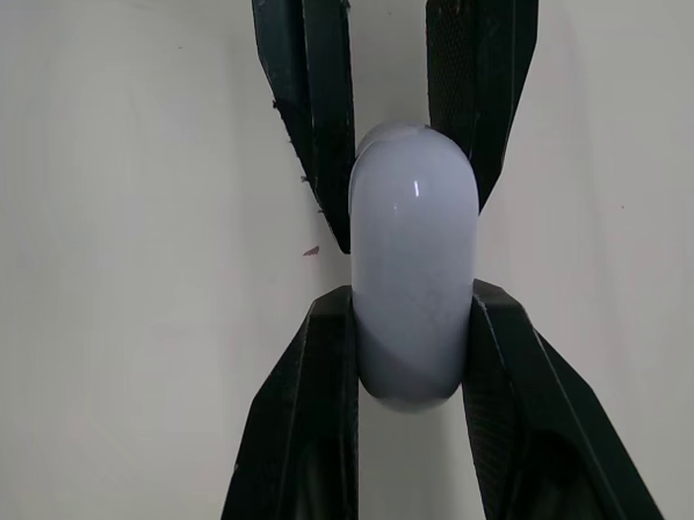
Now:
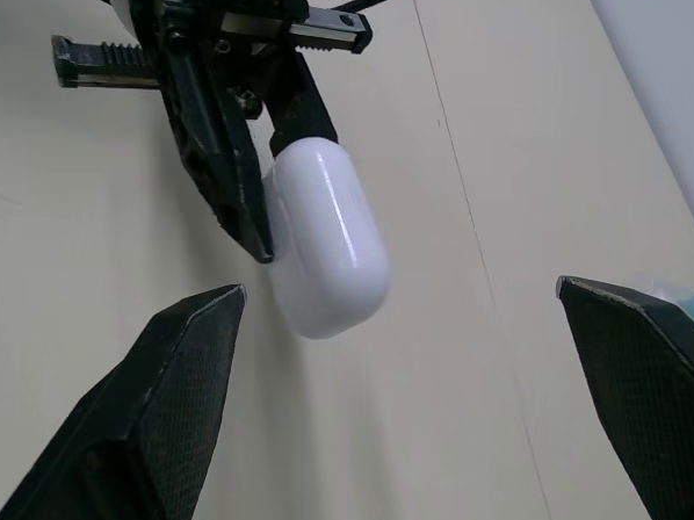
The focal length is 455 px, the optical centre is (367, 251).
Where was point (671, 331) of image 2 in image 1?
on the gripper
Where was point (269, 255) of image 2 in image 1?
moved
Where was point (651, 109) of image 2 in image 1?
out of view
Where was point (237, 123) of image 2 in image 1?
moved
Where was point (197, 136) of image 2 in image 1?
moved
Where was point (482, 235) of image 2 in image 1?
out of view
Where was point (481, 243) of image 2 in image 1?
out of view
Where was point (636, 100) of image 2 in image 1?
out of view
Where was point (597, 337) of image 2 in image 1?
on the gripper
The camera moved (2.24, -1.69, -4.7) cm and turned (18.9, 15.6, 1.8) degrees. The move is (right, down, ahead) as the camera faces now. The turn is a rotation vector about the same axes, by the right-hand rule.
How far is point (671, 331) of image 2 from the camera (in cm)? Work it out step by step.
In image 1: it moves with the camera, so can't triangulate
Depth by eye ≈ 6.8 cm
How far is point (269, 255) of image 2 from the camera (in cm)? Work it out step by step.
In image 1: it moved, so can't triangulate
Depth by eye ≈ 12.7 cm
